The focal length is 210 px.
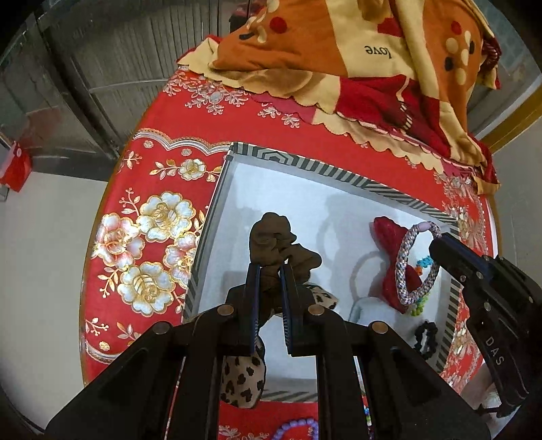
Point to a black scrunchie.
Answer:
(425, 338)

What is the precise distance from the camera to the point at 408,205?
0.730ft

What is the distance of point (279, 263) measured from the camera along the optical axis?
0.409ft

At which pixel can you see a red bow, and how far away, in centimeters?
(389, 237), 20.6 centimeters

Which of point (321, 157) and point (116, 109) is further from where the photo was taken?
point (116, 109)

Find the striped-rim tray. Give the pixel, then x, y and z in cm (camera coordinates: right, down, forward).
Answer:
(342, 174), at (7.7, -4.9, 20.5)

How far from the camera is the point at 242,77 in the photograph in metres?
0.26

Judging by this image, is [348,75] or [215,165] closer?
[215,165]

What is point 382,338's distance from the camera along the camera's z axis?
0.190ft

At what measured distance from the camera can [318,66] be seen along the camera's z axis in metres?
0.26

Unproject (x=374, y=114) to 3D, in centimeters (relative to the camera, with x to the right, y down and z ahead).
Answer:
(16.9, -17.0, 26.9)

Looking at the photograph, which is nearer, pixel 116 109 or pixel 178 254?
pixel 178 254

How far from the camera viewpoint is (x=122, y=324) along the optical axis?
0.16 m

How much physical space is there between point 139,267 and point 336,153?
0.881ft

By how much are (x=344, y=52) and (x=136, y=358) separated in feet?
1.37

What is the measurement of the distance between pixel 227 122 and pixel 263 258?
0.649 ft

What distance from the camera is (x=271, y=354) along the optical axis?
0.17 m

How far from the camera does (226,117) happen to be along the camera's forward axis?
24.5 cm

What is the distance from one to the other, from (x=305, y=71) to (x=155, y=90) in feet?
2.06

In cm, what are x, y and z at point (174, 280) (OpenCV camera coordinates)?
(-9.2, 5.7, 18.4)

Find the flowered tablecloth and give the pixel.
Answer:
(152, 237)
